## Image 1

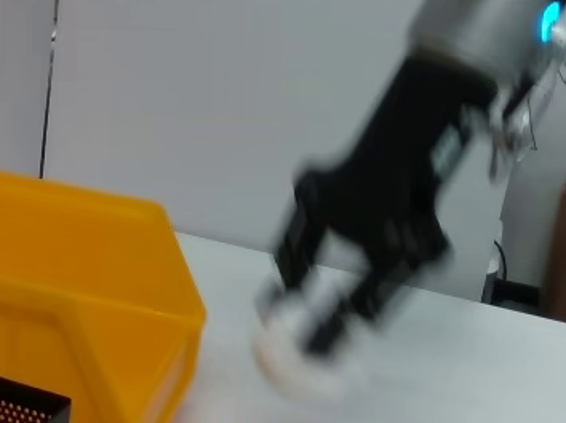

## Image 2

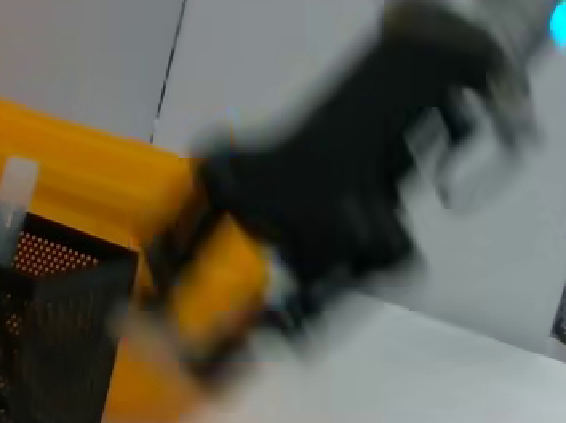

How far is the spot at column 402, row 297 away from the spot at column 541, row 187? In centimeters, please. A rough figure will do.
16
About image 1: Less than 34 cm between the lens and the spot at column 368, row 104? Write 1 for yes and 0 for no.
0
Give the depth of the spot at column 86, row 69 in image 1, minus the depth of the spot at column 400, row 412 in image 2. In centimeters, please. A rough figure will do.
24
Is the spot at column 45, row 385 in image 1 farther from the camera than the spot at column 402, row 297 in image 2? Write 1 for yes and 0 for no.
0
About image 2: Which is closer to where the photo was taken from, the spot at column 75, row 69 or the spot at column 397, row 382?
spot at column 397, row 382
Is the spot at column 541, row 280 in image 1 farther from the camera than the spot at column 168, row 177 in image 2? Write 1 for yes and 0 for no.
1
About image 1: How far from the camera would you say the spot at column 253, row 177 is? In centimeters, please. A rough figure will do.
85
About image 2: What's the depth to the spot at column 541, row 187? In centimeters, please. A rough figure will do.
84
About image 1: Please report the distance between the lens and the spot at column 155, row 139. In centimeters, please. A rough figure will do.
86
